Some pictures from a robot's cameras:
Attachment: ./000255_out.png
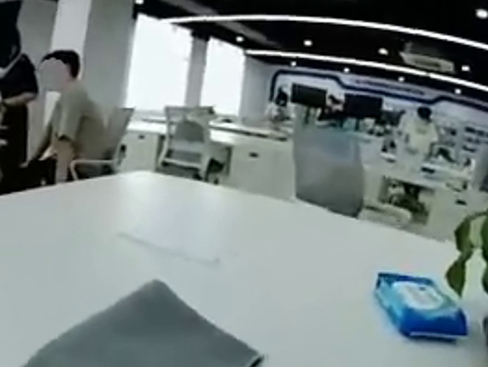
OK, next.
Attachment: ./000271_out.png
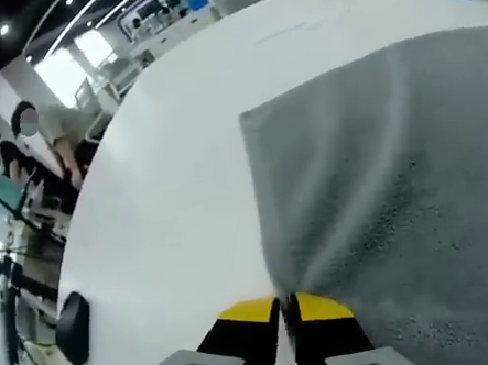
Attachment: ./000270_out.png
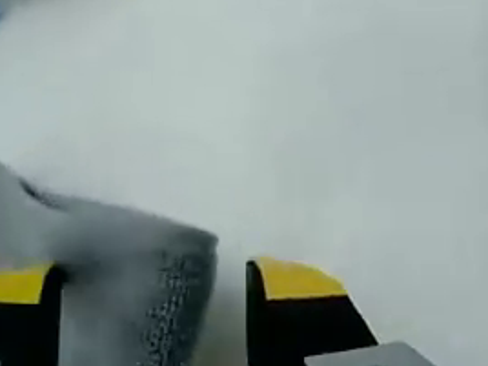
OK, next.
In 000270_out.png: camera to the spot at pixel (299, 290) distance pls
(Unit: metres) Roughly 0.10 m.
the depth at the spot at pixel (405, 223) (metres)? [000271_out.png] The spot at pixel (405, 223) sits about 0.11 m away.
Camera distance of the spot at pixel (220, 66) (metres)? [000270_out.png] Somewhere near 0.23 m.
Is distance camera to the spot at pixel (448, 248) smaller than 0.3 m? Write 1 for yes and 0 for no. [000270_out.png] 1
